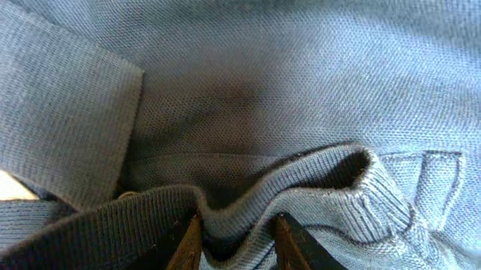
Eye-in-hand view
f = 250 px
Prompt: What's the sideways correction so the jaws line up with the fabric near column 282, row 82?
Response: Centering the tool tip on the fabric near column 282, row 82 calls for a sideways translation of 1.6 centimeters to the right.

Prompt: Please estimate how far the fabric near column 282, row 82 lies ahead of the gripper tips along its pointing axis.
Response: Counting only the direction the gripper points, the fabric near column 282, row 82 is ahead of the jaw tips by 1.9 centimeters.

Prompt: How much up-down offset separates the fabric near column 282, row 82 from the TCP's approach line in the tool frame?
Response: For the arm to point straight at the fabric near column 282, row 82, its up/down shift in the gripper's own frame is 5.0 centimeters up.

